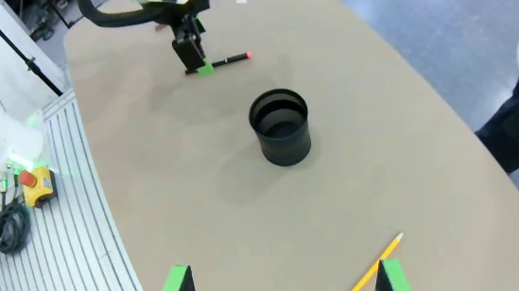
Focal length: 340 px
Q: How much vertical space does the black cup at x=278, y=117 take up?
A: 9.4 cm
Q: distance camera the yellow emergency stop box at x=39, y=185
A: 70.0 cm
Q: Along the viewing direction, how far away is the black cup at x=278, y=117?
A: 53.4 cm
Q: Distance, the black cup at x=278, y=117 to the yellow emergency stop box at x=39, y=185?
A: 62.2 cm
